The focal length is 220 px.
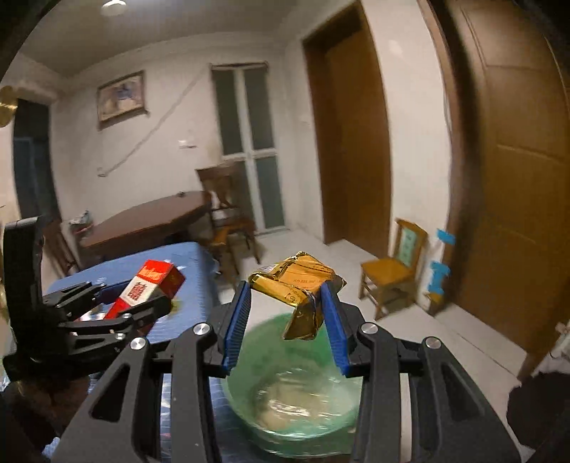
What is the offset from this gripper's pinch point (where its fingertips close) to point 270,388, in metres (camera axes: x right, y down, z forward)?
(-0.032, 0.244, 0.201)

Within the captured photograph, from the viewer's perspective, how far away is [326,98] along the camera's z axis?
1665mm

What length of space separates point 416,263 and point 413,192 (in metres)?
0.392

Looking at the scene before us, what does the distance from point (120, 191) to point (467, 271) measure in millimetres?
2961

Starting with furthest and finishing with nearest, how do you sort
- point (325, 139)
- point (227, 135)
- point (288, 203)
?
point (288, 203)
point (227, 135)
point (325, 139)

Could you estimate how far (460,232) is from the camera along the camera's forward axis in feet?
2.831

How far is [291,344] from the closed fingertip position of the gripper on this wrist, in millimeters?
307

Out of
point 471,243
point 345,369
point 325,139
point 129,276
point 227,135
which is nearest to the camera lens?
point 345,369

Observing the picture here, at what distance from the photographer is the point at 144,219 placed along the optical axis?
1.189 m

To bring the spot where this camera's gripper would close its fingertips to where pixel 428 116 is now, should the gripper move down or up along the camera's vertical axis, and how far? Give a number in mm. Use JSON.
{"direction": "up", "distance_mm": 623}

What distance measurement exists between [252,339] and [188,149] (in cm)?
210.0

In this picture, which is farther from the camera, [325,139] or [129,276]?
[325,139]

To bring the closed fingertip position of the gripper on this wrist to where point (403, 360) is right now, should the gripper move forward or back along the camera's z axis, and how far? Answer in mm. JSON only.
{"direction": "back", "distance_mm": 66}

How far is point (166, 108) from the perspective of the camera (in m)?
1.666

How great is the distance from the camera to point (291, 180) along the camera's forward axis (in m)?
2.432

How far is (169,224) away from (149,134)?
138.5 cm

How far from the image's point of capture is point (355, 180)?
5.876ft

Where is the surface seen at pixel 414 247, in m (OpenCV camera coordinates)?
(0.697, 0.062, 1.061)

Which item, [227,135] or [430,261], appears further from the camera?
[227,135]

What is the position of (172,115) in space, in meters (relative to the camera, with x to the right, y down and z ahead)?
(-1.146, -1.204, 1.722)

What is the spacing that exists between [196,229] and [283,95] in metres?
1.716

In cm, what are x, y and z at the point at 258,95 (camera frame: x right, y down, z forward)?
(-31.5, -153.5, 202.9)

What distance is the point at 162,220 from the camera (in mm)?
1074

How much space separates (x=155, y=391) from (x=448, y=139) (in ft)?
3.804

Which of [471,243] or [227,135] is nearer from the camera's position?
[471,243]

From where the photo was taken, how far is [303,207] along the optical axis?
2.442m

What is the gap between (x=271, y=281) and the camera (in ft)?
0.404
